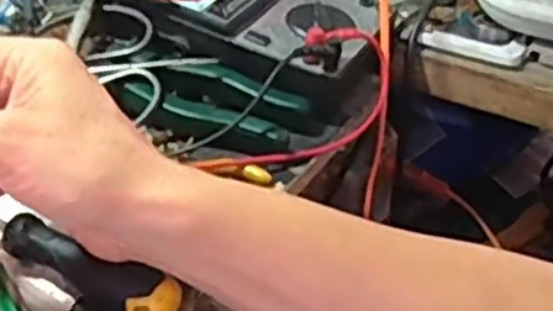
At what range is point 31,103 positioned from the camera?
350 mm

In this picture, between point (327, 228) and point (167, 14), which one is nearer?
point (327, 228)

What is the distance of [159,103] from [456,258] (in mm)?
223

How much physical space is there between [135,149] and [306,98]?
174 millimetres

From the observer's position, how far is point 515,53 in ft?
1.83

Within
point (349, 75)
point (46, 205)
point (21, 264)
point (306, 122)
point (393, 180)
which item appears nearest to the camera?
point (46, 205)

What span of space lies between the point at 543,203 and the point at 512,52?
1.289 ft

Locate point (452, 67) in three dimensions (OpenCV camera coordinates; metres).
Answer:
(0.122, -0.062, 0.569)

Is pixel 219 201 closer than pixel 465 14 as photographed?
Yes

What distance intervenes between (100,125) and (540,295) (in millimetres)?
200

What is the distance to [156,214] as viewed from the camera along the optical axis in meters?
0.34

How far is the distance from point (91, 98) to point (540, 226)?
2.236ft

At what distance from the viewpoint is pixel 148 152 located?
0.36 meters

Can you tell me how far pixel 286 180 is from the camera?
0.48m

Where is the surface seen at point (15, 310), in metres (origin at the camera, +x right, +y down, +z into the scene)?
(-0.119, 0.071, 0.372)

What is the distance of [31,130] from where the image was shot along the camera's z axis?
0.34m

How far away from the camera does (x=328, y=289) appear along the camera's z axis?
0.35 m

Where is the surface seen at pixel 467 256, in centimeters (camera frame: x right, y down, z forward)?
(8.1, 4.3, 34.8)

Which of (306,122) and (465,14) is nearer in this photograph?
(306,122)

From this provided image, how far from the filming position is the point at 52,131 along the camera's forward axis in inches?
13.42

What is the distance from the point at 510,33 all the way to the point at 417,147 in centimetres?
32.5

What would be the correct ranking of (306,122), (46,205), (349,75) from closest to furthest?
(46,205), (306,122), (349,75)

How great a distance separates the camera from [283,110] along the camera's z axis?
0.51 metres
